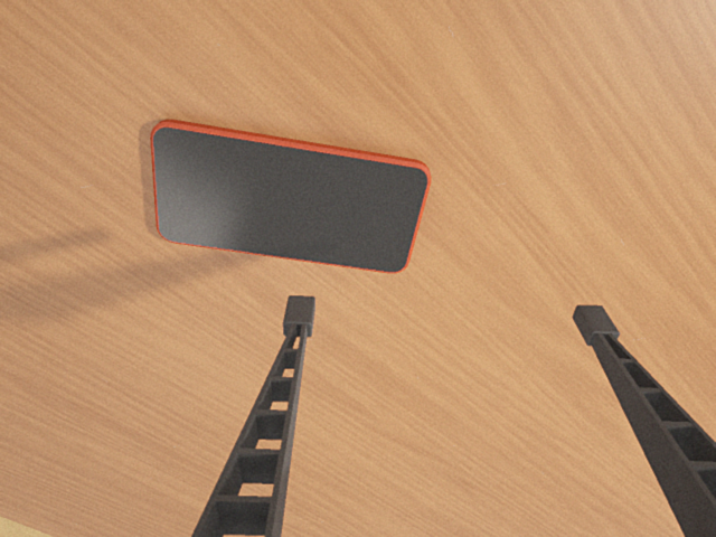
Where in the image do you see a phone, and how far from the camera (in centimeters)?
[285, 197], 25.1 centimeters

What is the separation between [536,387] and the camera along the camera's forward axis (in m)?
0.342

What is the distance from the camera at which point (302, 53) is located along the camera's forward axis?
22.0 cm

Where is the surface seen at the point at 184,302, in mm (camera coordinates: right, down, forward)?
(-109, 21, 299)

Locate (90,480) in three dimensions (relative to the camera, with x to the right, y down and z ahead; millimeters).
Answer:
(-224, 178, 401)

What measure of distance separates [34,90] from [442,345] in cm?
26.7

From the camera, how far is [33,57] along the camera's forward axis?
0.725 ft

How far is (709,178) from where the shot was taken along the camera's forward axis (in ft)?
0.835

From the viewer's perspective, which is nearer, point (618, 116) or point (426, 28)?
point (426, 28)

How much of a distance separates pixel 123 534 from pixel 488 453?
0.345 metres

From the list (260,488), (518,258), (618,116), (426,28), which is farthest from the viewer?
(260,488)

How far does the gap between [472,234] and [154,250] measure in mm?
183

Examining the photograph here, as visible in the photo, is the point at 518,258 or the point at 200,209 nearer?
the point at 200,209

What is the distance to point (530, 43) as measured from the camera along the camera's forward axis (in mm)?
218

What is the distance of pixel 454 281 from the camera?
291 mm

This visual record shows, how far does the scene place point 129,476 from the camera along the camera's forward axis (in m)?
0.398

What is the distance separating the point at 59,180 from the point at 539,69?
250 millimetres

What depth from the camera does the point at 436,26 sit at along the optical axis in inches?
8.44
